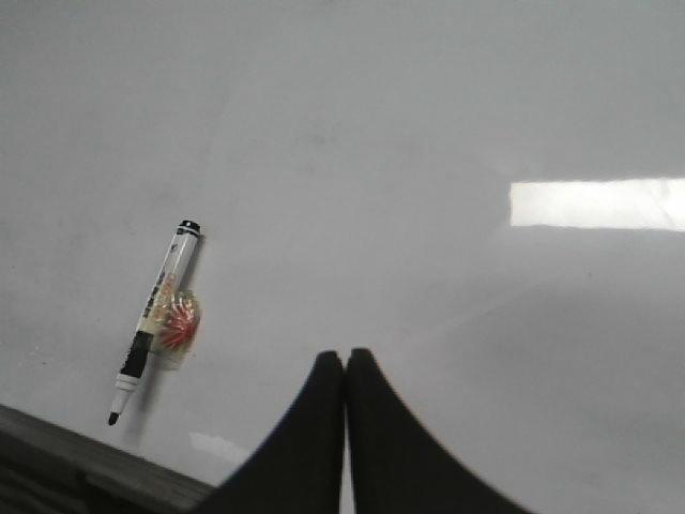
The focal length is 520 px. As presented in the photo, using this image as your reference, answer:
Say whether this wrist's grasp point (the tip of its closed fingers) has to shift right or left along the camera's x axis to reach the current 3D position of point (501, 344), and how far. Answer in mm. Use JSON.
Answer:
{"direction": "right", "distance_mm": 82}

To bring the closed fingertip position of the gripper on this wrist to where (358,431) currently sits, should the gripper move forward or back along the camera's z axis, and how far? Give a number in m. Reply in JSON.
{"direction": "back", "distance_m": 0.034}

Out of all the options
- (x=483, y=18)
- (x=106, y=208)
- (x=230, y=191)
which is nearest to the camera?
(x=483, y=18)

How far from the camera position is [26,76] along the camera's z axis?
0.552 meters

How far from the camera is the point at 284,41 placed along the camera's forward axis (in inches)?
16.88

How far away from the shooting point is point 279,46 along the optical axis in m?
0.429

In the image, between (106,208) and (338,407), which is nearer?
(338,407)

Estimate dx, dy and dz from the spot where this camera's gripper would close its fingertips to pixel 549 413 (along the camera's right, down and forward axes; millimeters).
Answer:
(100, 52, 145)

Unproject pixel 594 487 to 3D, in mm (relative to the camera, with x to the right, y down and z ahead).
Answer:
(115, 112, 245)

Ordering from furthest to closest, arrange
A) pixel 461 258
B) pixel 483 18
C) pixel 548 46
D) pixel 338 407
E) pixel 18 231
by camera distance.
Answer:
pixel 18 231 > pixel 483 18 > pixel 548 46 > pixel 461 258 > pixel 338 407

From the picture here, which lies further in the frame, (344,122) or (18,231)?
(18,231)

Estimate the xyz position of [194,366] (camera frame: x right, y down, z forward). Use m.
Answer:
(-0.100, 0.079, 0.345)

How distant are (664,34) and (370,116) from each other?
0.591 ft

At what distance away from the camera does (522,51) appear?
0.337 metres

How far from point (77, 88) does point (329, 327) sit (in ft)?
1.225

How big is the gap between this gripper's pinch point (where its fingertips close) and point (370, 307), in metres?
0.199

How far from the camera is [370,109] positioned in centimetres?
36.9

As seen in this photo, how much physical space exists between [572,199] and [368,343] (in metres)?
0.140

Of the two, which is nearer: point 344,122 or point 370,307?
point 370,307

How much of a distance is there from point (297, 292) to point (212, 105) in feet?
0.632

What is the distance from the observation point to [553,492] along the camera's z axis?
0.823 feet

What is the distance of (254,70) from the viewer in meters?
0.431

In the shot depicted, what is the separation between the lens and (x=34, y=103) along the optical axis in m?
0.529

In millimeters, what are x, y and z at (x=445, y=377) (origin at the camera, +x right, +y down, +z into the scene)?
(54, 72, 286)

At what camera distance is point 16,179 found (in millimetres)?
499

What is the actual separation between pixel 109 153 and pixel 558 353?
0.392 meters

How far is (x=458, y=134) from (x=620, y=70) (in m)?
0.097
